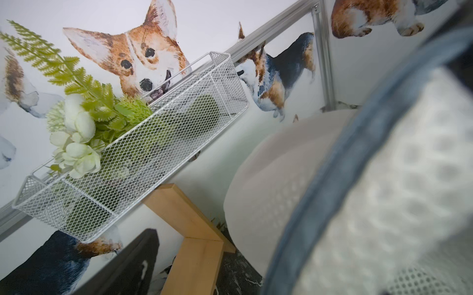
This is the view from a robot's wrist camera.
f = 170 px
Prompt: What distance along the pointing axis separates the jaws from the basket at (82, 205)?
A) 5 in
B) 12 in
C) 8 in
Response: A)

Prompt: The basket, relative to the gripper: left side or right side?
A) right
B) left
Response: B)

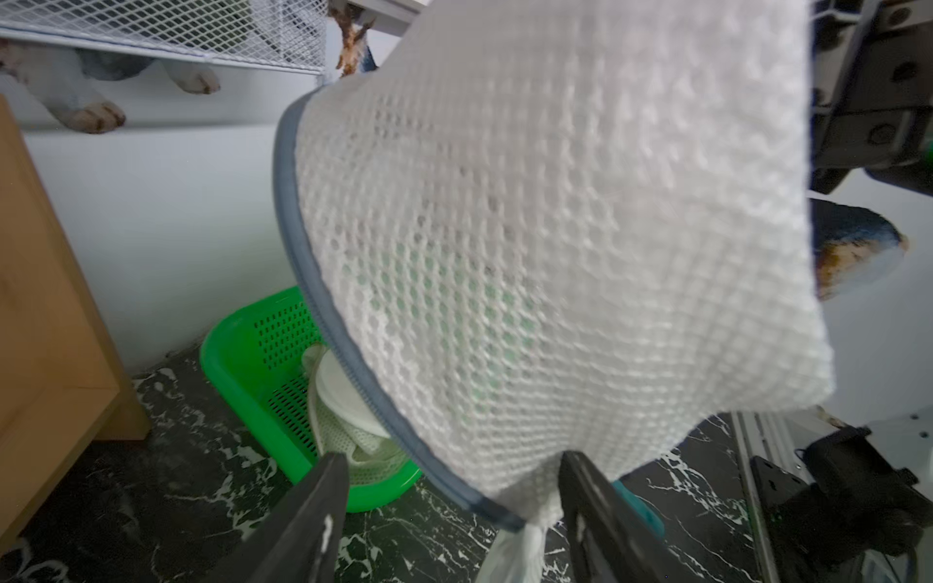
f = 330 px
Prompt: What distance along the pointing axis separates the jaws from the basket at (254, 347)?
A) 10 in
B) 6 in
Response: A)

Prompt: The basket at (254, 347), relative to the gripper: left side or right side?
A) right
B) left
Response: B)

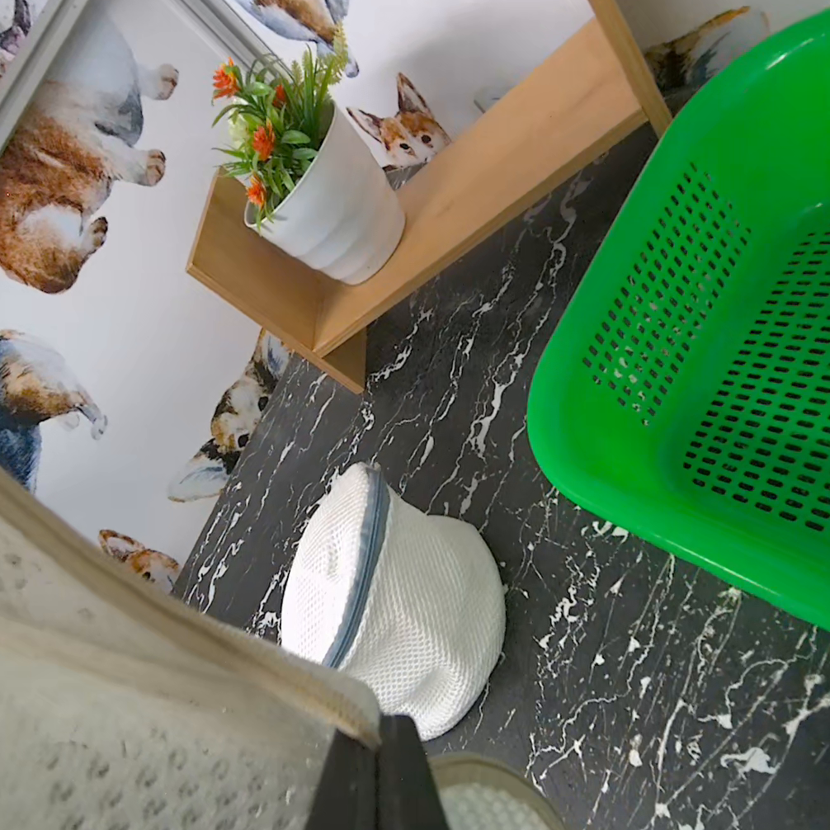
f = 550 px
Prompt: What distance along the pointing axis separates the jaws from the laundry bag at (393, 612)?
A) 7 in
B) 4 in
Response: A)

